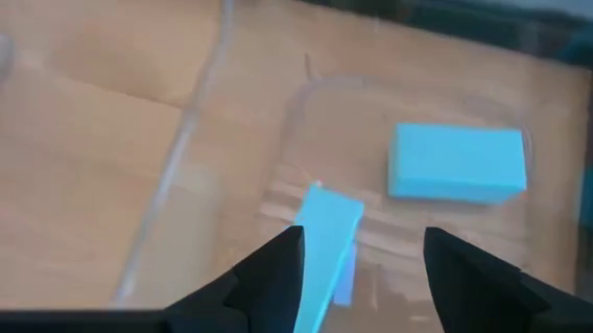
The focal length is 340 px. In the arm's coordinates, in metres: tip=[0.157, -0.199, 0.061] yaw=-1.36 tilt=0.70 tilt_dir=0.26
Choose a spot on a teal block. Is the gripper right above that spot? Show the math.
Teal block: at (456, 162)
Where the gripper would land: (358, 265)
Gap right in the picture ≈ 0.049 m
Gap up in the picture ≈ 0.048 m
Picture right, in the arm's axes = (cos(yaw), sin(yaw)) = (cos(-1.36), sin(-1.36)) = (0.209, -0.978)
Picture up, in the arm's axes = (-sin(yaw), cos(yaw)) = (0.978, 0.209)
Move = gap right * picture right + gap up * picture up = 0.049 * (0.209, -0.978) + 0.048 * (0.978, 0.209) = (0.057, -0.038) m
Target = tip + move = (0.157, -0.199) + (0.057, -0.038) = (0.214, -0.237) m
Length of the move = sqrt(0.057^2 + (-0.038)^2) = 0.069 m
Lined up (within 0.02 m)? 0.069 >= 0.02, so no
